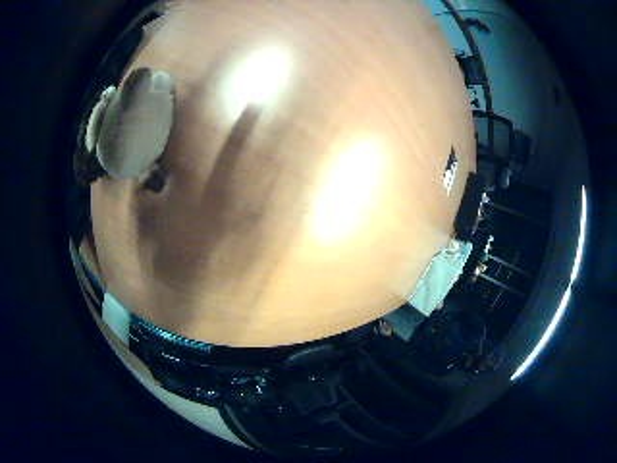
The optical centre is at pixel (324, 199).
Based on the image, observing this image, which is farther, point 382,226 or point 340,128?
point 382,226

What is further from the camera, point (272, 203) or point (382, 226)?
point (382, 226)

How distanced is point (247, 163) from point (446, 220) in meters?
0.868

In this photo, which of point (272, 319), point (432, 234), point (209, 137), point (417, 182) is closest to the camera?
point (209, 137)

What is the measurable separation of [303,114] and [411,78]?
27.9 centimetres

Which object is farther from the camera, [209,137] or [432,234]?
[432,234]

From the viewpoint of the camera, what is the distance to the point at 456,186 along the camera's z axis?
1.863ft

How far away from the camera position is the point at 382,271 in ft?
1.167

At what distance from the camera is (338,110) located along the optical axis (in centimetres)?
16.9

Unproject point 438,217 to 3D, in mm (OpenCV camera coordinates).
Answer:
(469, 79, 501)

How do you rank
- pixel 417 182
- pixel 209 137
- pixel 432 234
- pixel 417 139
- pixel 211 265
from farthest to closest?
1. pixel 432 234
2. pixel 417 182
3. pixel 417 139
4. pixel 211 265
5. pixel 209 137

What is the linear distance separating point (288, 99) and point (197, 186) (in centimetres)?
13.3

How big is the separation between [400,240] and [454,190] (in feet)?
1.646

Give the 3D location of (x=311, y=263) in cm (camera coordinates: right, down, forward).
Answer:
(-2.3, 10.4, 21.7)

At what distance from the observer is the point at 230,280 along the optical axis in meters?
0.156

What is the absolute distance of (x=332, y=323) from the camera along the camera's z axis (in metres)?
0.318

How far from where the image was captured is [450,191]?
0.518 meters

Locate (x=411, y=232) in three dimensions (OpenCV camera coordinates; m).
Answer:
(0.251, 0.101, 0.379)

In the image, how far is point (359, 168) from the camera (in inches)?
8.38

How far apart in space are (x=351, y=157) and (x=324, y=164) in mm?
45

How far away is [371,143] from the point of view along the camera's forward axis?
0.693 ft

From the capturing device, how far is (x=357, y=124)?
0.189 metres

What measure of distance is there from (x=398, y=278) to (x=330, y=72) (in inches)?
23.73
